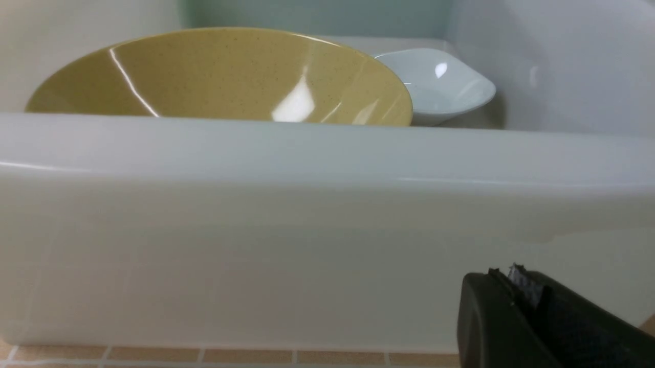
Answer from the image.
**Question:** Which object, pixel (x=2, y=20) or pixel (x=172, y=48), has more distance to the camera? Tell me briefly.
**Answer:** My answer is pixel (x=172, y=48).

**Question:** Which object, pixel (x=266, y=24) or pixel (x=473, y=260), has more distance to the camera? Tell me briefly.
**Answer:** My answer is pixel (x=266, y=24).

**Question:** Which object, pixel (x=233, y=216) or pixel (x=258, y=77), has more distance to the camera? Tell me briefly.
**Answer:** My answer is pixel (x=258, y=77).

